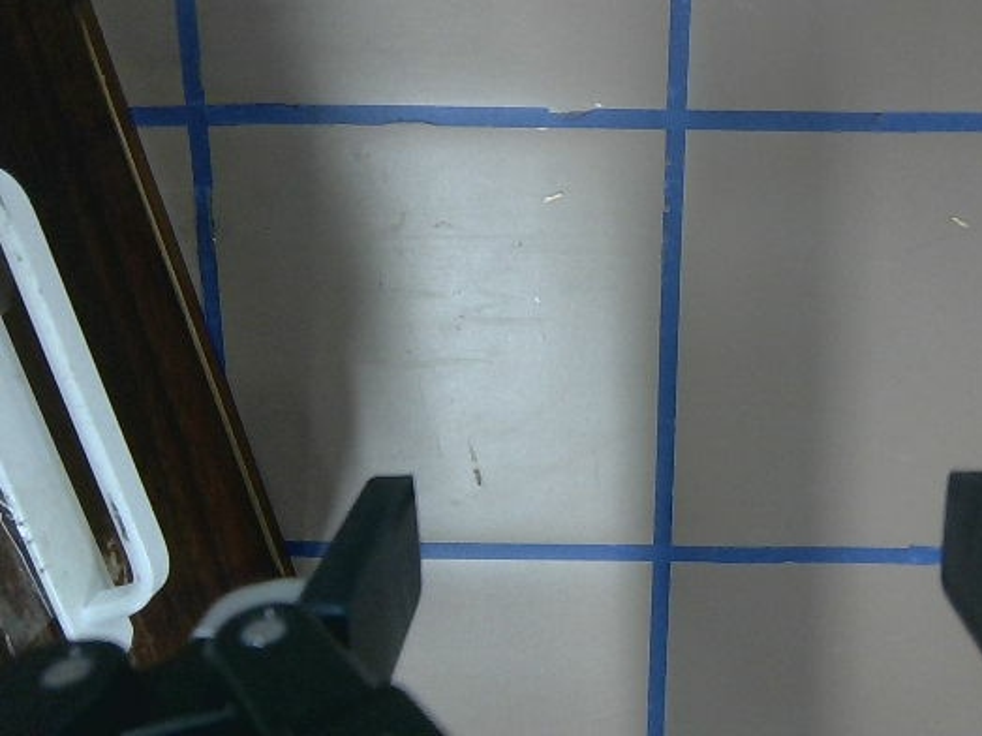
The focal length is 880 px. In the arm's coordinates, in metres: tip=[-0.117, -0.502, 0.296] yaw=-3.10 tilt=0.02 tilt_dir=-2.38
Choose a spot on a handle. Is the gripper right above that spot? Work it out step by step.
Handle: at (76, 415)
Where the gripper would land: (642, 248)
Gap right in the picture ≈ -0.194 m
Gap up in the picture ≈ -0.028 m
Picture right, in the arm's axes = (cos(yaw), sin(yaw)) = (cos(-3.10), sin(-3.10)) = (-0.999, -0.042)
Picture up, in the arm's axes = (-sin(yaw), cos(yaw)) = (0.042, -0.999)
Move = gap right · picture right + gap up · picture up = -0.194 · (-0.999, -0.042) + (-0.028) · (0.042, -0.999) = (0.193, 0.036) m
Target = tip + move = (-0.117, -0.502) + (0.193, 0.036) = (0.076, -0.466) m
Length of the move = √(0.193² + 0.036²) = 0.196 m
Lined up (within 0.02 m)? 0.196 ≥ 0.02, so no
